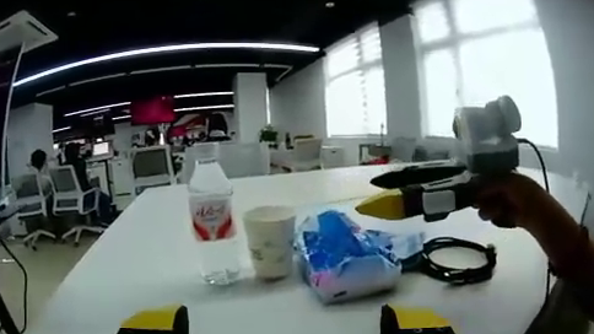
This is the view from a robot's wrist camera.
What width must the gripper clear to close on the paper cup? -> Roughly 0.055m.
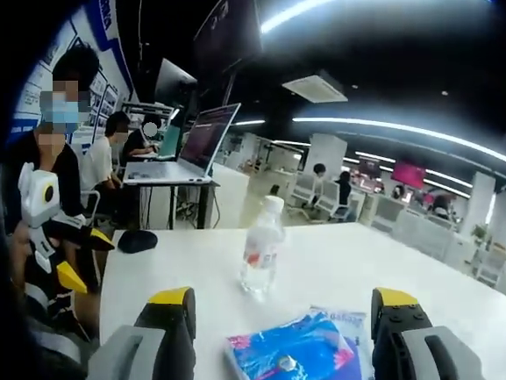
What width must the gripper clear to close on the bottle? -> Roughly 0.054m.
